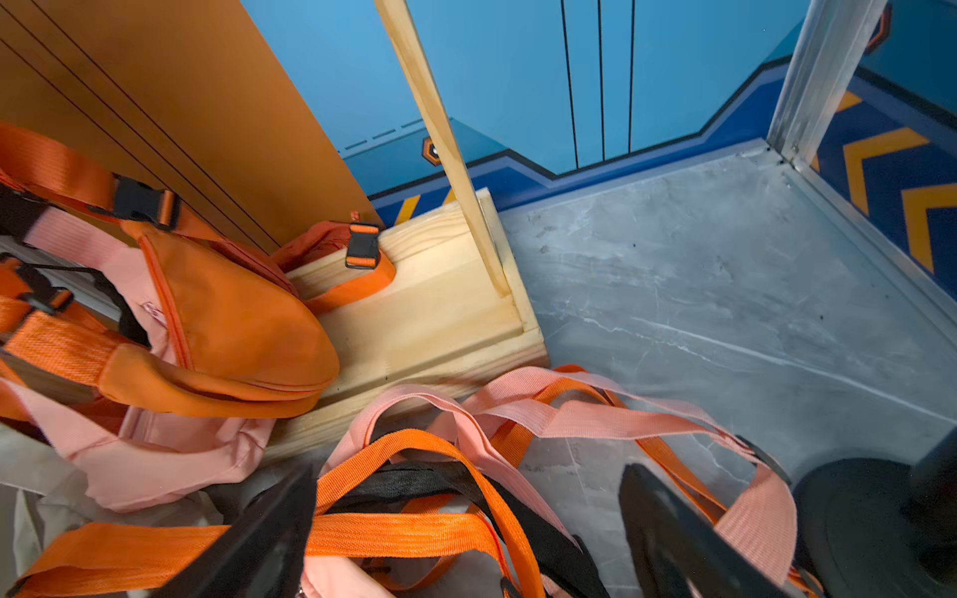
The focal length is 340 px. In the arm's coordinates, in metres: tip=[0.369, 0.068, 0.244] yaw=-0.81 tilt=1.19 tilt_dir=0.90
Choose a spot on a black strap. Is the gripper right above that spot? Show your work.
Black strap: at (406, 480)
Where the gripper would land: (559, 551)
Offset right in the picture ≈ -0.121 m
Offset up in the picture ≈ 0.049 m
Picture right, in the arm's axes = (cos(yaw), sin(yaw)) = (cos(-0.81), sin(-0.81)) = (0.689, -0.724)
Picture up, in the arm's axes = (-sin(yaw), cos(yaw)) = (0.724, 0.689)
Move = offset right · picture right + offset up · picture up = -0.121 · (0.689, -0.724) + 0.049 · (0.724, 0.689) = (-0.048, 0.121) m
Goal = tip + move = (0.369, 0.068) + (-0.048, 0.121) = (0.321, 0.189) m
Length of the move = √((-0.048)² + 0.121²) = 0.130 m
Lined up (within 0.02 m)? 0.130 ≥ 0.02, so no
